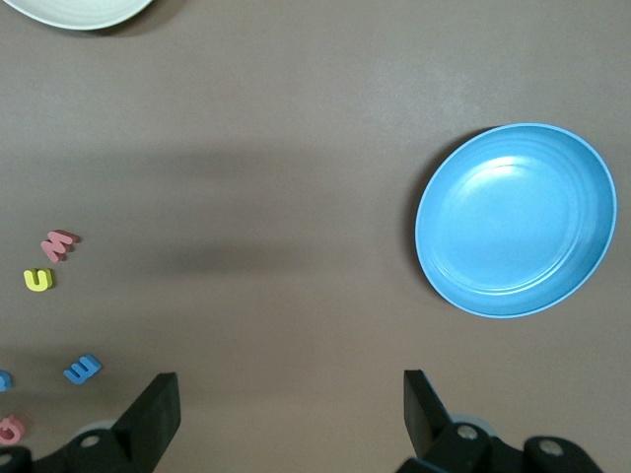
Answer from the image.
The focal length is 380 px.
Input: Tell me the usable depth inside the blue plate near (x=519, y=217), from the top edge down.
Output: 2.1 cm
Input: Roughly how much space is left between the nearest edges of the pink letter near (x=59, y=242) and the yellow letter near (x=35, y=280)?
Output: 1.3 cm
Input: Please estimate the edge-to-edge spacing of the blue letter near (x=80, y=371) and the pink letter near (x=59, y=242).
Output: 11.4 cm
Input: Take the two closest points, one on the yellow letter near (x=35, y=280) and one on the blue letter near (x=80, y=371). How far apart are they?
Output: 8.6 cm
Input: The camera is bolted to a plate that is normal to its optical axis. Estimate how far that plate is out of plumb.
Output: 75°
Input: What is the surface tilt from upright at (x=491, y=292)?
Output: 64°
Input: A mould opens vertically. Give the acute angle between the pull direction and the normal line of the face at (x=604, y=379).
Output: 0°
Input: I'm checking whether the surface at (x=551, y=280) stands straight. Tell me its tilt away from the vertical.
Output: 58°
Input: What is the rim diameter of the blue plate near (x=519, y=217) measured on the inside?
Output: 18.7 cm
